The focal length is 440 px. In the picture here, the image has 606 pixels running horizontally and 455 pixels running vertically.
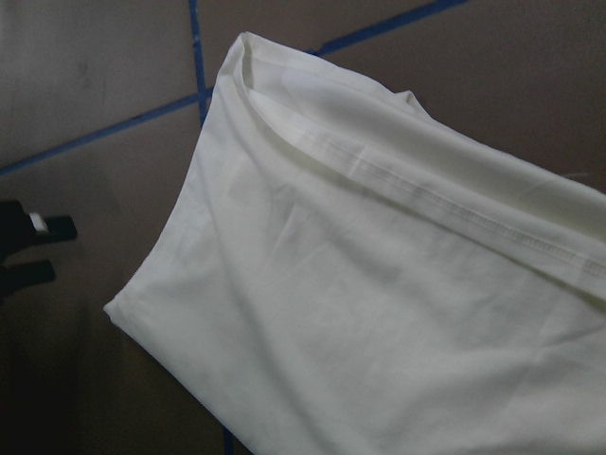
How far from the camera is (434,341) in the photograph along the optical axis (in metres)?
0.32

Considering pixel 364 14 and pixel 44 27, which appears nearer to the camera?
pixel 364 14

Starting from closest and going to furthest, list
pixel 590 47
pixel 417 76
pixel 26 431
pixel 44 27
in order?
pixel 590 47 → pixel 417 76 → pixel 26 431 → pixel 44 27

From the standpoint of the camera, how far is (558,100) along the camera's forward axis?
296 millimetres

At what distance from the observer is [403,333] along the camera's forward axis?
33.1 cm

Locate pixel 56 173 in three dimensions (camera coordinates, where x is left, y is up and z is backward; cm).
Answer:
(30.9, 6.5, -54.5)

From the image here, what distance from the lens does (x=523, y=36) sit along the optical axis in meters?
0.31

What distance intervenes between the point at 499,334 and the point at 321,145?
0.20m

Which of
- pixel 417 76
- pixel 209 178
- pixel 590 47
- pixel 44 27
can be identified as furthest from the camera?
pixel 44 27

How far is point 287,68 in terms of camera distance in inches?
15.35

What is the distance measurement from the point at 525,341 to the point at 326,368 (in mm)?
150

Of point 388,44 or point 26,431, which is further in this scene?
point 26,431

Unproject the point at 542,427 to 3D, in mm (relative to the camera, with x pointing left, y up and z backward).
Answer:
(-155, -131, -285)

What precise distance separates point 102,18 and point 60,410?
467mm

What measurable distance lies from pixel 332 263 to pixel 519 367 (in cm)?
15.3

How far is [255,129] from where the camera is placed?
0.40 m

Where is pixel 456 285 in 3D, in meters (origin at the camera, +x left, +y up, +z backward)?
(-0.110, -0.043, -0.317)

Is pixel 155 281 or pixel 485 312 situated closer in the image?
pixel 485 312

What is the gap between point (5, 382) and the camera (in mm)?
565

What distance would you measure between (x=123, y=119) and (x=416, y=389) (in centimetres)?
41.0

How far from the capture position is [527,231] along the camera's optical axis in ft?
0.98

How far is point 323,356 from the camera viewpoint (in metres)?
0.36

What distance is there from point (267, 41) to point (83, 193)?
11.24 inches
